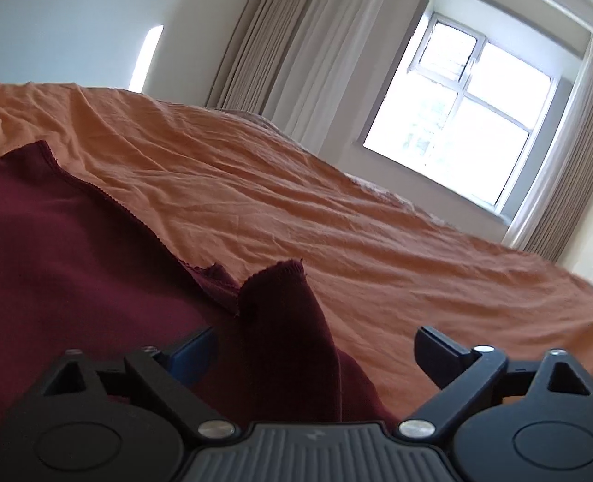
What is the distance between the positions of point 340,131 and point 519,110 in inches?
69.58

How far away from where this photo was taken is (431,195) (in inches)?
97.10

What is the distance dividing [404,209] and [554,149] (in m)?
2.164

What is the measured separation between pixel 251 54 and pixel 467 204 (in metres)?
2.094

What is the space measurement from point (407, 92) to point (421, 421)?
322.4 cm

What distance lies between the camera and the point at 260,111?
263.1 cm

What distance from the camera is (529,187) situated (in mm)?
2520

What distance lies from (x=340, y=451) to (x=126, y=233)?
0.789 ft

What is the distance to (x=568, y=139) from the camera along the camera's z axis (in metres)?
1.832

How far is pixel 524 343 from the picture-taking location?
0.335 meters

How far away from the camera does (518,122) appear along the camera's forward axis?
2.551 m

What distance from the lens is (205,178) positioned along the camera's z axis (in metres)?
0.427

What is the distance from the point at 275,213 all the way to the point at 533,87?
3.329 metres

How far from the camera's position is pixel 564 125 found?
1847 mm

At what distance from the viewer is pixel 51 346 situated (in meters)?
0.144

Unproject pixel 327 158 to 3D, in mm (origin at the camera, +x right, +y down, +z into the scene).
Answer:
(237, -648, 2647)

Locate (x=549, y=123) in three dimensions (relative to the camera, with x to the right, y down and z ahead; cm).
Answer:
(224.9, -107.8, 232.1)

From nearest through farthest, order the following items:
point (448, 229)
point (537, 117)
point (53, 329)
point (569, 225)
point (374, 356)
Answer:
point (53, 329) < point (374, 356) < point (448, 229) < point (569, 225) < point (537, 117)

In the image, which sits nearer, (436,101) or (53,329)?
(53,329)

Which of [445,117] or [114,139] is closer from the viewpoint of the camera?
[114,139]

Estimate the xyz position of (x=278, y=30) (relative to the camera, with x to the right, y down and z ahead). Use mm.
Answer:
(-165, -1690, 2377)

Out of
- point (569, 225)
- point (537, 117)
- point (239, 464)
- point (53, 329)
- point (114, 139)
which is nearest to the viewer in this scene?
point (239, 464)
